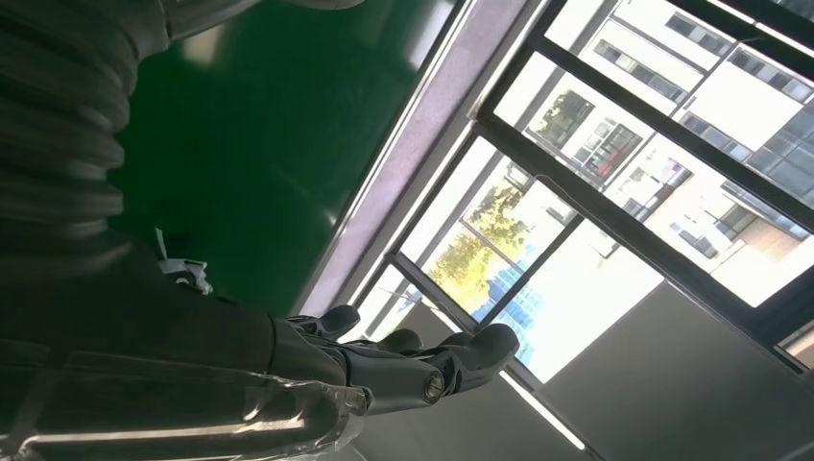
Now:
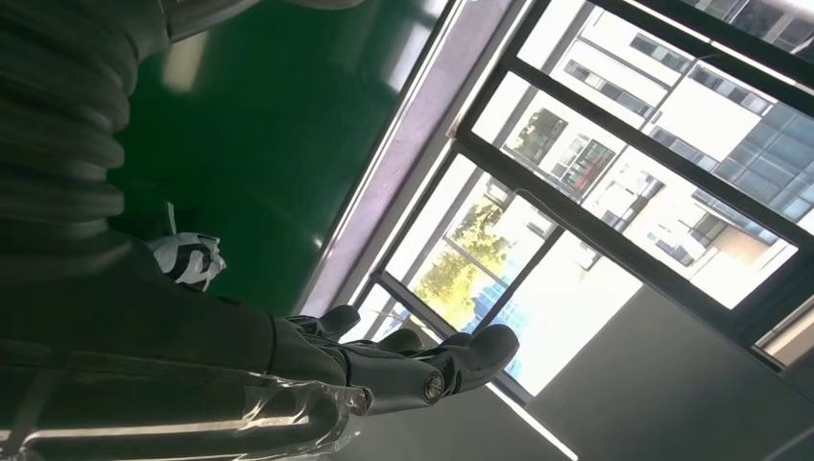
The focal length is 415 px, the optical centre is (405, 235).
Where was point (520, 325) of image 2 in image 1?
[534, 309]
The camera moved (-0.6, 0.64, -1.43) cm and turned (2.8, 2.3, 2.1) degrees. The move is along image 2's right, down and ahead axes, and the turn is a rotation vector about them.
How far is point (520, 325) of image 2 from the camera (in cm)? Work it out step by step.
In image 1: (534, 309)
Lens distortion: small
Corrected for the turn = (534, 309) rotated by (-2.8, -2.3, -2.1) degrees = (520, 325)
Parallax in x = 520 − 520 = 0 px, too small to triangulate
Depth ≈ 238.0 cm
